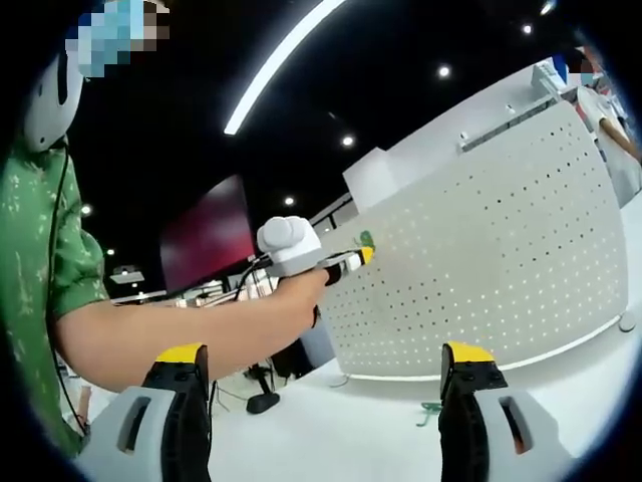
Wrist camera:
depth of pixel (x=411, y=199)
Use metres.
I'd estimate 0.338 metres.

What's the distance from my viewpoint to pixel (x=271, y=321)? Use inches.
The camera is 8.4 inches from pixel (x=271, y=321).

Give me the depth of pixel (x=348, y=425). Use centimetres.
Roughly 28.1 centimetres from the viewpoint.

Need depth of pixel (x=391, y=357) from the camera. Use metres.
Around 0.399 metres.

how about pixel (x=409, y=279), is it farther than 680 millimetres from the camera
No.

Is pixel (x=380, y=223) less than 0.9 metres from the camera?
Yes.

